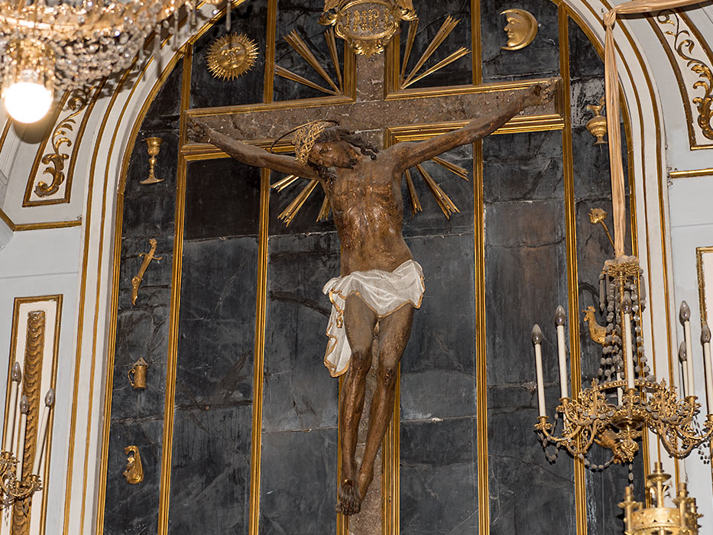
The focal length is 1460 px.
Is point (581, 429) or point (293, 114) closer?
point (581, 429)

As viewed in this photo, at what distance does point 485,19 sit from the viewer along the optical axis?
33.8 ft

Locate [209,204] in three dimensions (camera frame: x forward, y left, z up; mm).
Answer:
(10199, 1031, 441)

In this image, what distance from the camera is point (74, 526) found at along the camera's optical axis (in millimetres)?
9462

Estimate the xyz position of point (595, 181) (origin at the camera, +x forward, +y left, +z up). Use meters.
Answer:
(9.73, -1.59, 0.57)

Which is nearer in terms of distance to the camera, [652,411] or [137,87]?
[652,411]

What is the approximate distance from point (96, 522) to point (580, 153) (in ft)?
13.2

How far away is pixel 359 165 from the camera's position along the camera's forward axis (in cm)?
959

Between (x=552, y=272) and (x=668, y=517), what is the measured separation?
7.83 feet

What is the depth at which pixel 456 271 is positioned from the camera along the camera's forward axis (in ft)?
31.8

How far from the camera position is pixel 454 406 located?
369 inches

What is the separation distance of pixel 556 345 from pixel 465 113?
1758mm

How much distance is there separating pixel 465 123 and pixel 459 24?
0.82m

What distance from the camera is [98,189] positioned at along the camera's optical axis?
10.4m

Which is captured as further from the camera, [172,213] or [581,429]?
[172,213]

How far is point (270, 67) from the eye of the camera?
10.5 m

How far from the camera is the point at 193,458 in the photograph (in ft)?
31.3

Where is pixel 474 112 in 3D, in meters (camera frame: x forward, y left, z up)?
(10.00, -0.81, 1.06)

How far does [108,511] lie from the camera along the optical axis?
9533mm

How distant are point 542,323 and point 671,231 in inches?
40.8

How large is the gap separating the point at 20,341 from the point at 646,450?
4.32m
